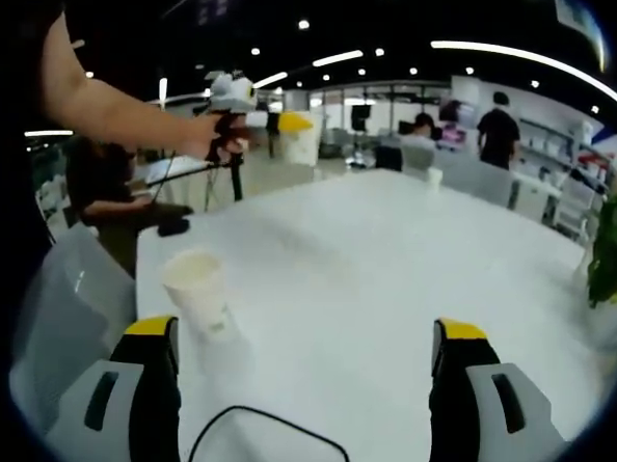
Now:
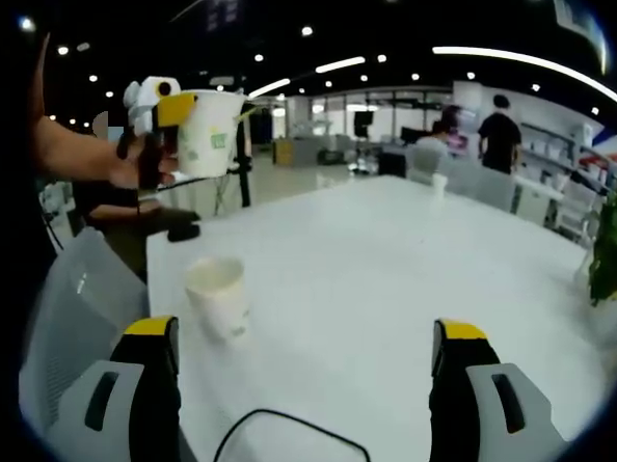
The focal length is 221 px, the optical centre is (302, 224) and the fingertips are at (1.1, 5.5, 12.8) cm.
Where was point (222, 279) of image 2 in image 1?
[201, 275]
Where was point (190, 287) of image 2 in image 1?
[168, 283]
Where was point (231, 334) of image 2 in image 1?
[209, 330]
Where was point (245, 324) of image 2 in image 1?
[224, 320]
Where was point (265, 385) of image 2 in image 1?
[243, 382]
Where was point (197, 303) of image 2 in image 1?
[176, 299]
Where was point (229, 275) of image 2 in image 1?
[207, 271]
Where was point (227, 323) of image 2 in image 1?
[205, 319]
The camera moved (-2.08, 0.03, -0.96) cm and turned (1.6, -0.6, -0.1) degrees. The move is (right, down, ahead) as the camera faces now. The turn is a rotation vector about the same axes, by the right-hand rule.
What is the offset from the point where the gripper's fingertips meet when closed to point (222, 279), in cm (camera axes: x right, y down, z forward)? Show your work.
Same point in image 1: (201, 275)
Lens distortion: too large to triangulate
Depth ≈ 24.9 cm
Right of the camera ≈ -9.7 cm
Down from the camera ≈ 6.6 cm
Offset = (right, down, depth) - fingertips = (-9.7, 6.6, 24.9) - (1.1, 5.5, 12.8) = (-10.8, 1.1, 12.1) cm
Between the fingers? no
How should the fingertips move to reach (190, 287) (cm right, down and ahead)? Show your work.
Same point in image 1: (168, 283)
Lens distortion: too large to triangulate
Depth ≈ 21.6 cm
Right of the camera ≈ -12.5 cm
Down from the camera ≈ 6.9 cm
Offset = (right, down, depth) - fingertips = (-12.5, 6.9, 21.6) - (1.1, 5.5, 12.8) = (-13.6, 1.4, 8.8) cm
Between the fingers? no
